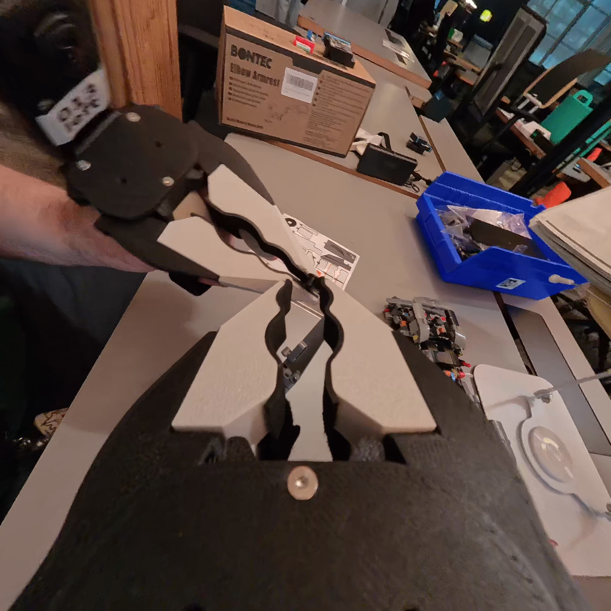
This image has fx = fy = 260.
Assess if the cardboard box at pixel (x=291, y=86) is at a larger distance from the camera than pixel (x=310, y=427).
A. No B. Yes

B.

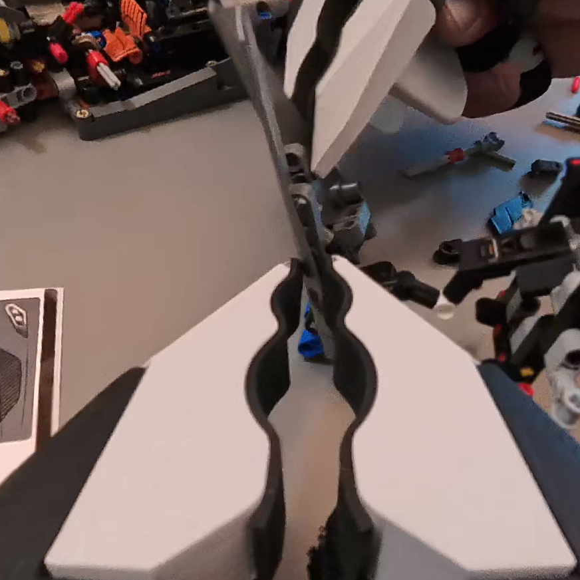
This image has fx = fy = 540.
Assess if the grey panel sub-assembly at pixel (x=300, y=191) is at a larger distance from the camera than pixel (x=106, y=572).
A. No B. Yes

B.

